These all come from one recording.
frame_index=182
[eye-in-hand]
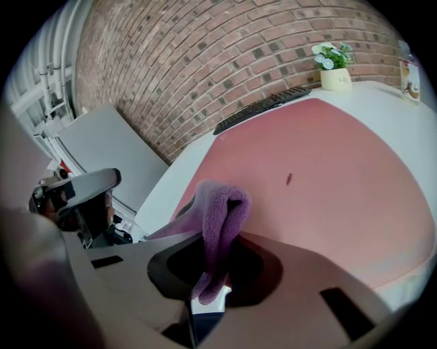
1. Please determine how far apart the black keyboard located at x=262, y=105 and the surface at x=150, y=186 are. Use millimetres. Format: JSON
{"value_mm": 892}
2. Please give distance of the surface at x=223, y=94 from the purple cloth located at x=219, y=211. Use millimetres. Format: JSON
{"value_mm": 585}
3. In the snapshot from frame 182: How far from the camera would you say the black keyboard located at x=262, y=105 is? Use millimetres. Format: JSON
{"value_mm": 339}
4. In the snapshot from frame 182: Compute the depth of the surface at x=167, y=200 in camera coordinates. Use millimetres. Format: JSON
{"value_mm": 302}
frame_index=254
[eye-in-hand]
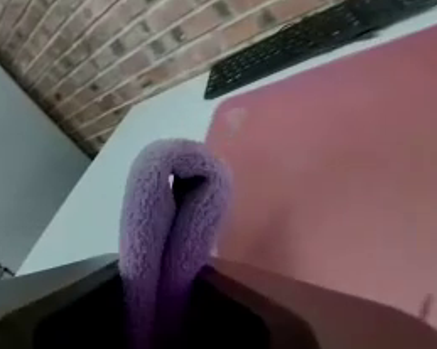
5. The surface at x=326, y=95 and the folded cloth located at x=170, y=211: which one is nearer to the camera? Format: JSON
{"value": "folded cloth located at x=170, y=211"}
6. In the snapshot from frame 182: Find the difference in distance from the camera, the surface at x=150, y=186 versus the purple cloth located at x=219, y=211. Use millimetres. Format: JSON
{"value_mm": 655}
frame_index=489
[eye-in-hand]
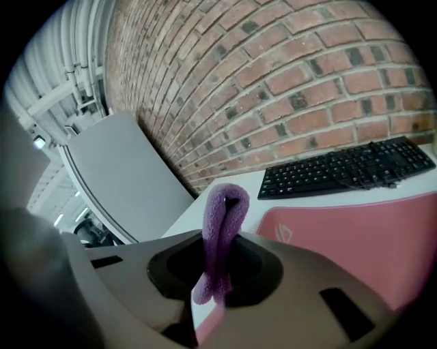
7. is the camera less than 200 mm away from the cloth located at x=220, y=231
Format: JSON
{"value": true}
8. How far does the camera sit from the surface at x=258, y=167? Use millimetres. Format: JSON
{"value_mm": 376}
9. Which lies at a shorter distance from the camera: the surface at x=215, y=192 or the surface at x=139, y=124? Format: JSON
{"value": "surface at x=215, y=192"}
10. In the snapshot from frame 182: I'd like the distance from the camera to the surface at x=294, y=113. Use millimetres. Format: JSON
{"value_mm": 214}
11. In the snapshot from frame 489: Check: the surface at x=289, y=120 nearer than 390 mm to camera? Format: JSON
{"value": true}
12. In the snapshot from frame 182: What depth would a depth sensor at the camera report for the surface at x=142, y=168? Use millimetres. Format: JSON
{"value_mm": 697}
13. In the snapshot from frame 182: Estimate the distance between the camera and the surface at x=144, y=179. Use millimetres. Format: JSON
{"value_mm": 704}
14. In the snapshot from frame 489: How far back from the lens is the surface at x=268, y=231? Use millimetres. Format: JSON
{"value_mm": 169}
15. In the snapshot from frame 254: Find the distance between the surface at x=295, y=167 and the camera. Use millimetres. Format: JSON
{"value_mm": 268}
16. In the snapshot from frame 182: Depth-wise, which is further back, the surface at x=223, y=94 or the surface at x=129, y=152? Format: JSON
{"value": "surface at x=129, y=152"}
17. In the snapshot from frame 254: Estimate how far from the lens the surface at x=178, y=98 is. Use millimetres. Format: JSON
{"value_mm": 569}
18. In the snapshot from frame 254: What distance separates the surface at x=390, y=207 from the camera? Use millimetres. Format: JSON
{"value_mm": 192}
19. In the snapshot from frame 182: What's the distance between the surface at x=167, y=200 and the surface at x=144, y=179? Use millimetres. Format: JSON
{"value_mm": 579}
